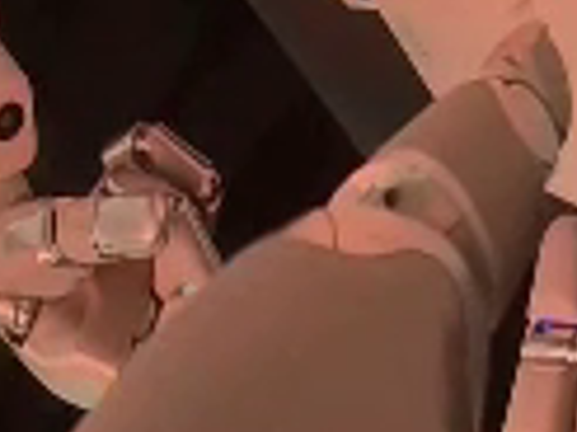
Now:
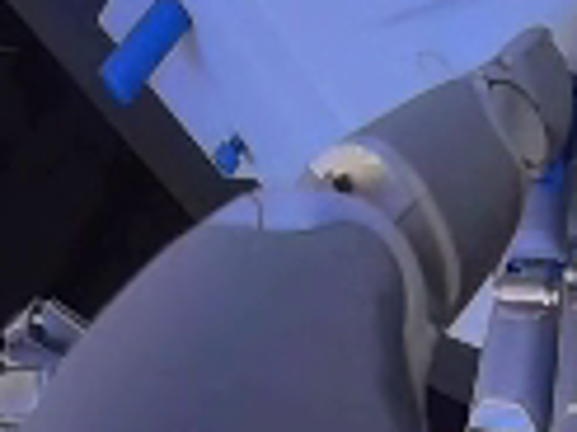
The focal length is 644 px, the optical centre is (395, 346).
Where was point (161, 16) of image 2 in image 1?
out of view
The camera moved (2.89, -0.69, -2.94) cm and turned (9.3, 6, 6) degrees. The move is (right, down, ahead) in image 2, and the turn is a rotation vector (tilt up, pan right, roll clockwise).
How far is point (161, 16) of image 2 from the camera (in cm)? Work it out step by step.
Same point in image 1: out of view, so can't triangulate
Estimated depth: about 21.7 cm
